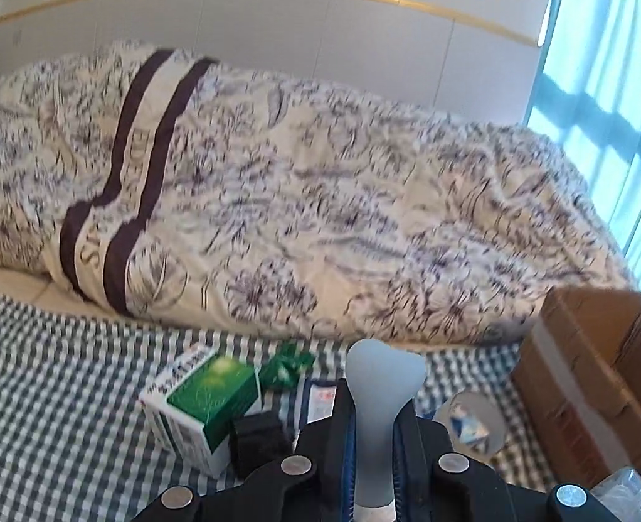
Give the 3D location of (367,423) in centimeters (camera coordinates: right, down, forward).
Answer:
(1.3, 4.6, 10.2)

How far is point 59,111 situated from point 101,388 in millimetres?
606

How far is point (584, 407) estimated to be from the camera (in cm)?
29.7

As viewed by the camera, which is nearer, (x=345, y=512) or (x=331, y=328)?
(x=345, y=512)

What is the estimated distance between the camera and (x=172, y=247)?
527 millimetres

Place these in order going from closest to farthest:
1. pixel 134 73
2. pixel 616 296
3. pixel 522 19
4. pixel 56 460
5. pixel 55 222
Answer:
pixel 56 460 < pixel 616 296 < pixel 55 222 < pixel 134 73 < pixel 522 19

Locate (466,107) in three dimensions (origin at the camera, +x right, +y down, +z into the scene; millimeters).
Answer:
(471, -523, 1154)

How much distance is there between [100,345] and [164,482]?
0.210 m

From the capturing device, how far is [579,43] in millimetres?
1049

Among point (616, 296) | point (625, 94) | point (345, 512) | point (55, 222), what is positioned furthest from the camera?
point (625, 94)

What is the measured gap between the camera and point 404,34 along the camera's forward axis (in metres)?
1.047

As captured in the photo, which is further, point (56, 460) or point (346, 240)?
point (346, 240)

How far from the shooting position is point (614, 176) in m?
1.287

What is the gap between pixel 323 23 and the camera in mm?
1035

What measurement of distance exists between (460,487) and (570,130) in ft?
5.292

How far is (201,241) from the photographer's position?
55.3 cm

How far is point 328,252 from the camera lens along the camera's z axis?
1.782 feet

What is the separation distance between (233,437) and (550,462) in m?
0.348

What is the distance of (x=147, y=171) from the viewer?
0.666 m

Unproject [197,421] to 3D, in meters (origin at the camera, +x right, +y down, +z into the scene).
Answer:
(-0.106, 0.130, 0.292)

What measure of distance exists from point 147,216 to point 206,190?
0.116 meters

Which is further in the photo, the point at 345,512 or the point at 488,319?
the point at 488,319

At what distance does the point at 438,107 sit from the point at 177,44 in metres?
0.873
